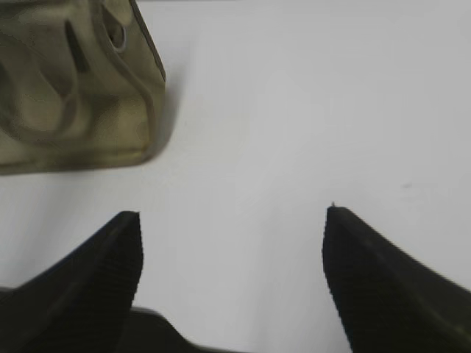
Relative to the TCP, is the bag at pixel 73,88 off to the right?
Nope
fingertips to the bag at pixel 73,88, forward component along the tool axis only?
Around 29.3 cm to go.
